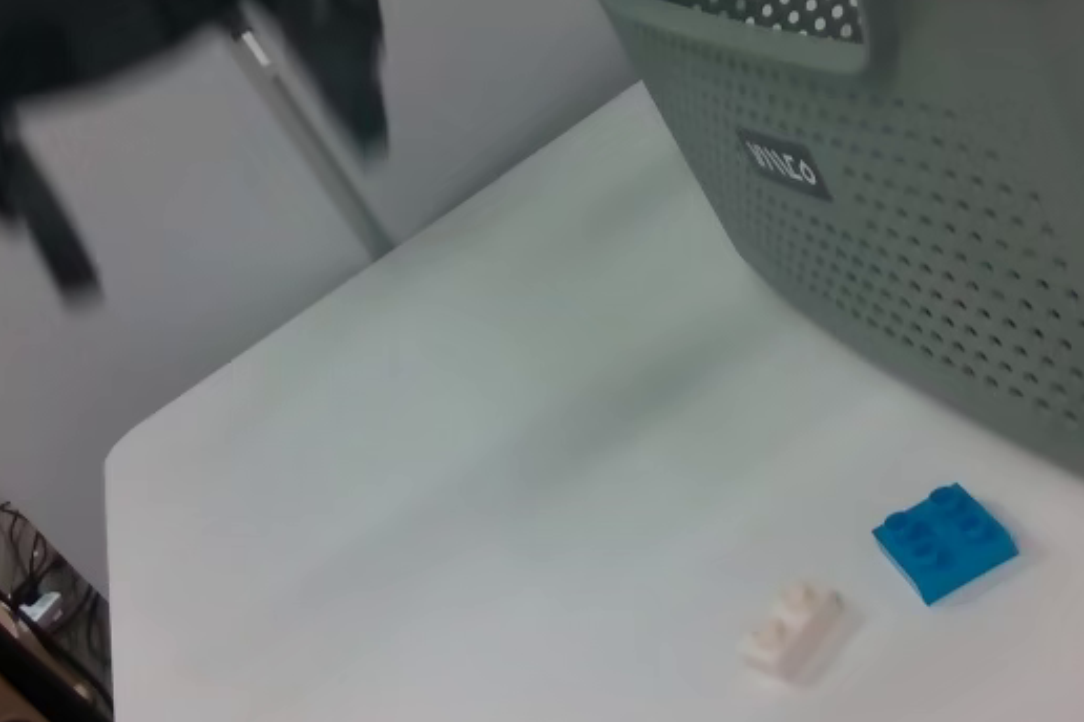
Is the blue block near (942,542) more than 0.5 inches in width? yes
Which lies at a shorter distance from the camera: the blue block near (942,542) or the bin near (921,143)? bin
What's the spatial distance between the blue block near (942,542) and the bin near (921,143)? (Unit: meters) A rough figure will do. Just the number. 0.13
